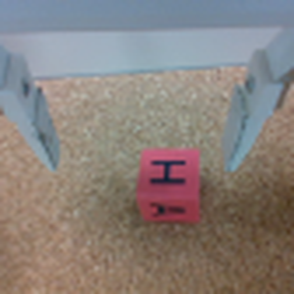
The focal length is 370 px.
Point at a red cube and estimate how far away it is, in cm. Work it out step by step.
Position in the image: (169, 190)
Opposite edges: (168, 148), (168, 218)
Size in the image = 218 − 148 = 70 px
Physical size ≈ 4.2 cm
Depth = focal length × physical size ÷ size in the image = 370 × 4.2 ÷ 70 = 22.2 cm
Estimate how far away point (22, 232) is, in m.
0.24
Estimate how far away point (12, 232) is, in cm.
24.2
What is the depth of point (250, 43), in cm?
29.8
